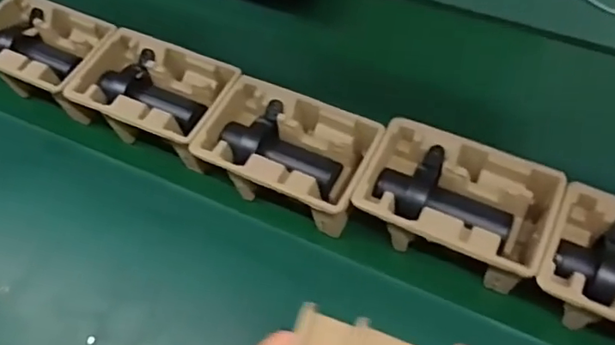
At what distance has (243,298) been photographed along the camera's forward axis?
3.025 ft

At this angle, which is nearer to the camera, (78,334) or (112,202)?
(78,334)

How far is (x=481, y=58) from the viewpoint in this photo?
1388 millimetres

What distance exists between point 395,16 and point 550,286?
0.96 m

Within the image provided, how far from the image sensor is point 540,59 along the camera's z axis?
127.4cm

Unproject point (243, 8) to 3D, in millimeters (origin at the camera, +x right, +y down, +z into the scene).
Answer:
(-150, -386, 1317)

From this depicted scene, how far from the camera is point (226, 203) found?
0.92 m

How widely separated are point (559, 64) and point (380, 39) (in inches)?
17.80

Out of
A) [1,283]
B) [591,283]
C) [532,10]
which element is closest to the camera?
[591,283]

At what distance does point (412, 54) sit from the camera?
146.5 centimetres

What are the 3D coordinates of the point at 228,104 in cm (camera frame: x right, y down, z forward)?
(-11.5, -9.8, 81.0)

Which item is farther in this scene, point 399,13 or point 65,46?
point 399,13

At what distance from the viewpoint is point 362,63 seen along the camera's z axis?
59.54 inches

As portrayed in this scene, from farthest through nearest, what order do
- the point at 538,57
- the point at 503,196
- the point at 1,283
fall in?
the point at 538,57
the point at 1,283
the point at 503,196

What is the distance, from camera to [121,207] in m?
0.90

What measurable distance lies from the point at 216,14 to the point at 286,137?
0.78 metres

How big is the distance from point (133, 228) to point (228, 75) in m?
0.29

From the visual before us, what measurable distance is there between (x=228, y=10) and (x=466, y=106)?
63.8 centimetres

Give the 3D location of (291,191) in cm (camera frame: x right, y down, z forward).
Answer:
(-2.0, 2.4, 70.3)

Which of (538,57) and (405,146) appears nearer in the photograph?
(405,146)

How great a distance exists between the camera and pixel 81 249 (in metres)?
0.85

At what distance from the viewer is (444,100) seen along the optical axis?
4.787 feet

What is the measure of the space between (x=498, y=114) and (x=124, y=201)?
3.073ft
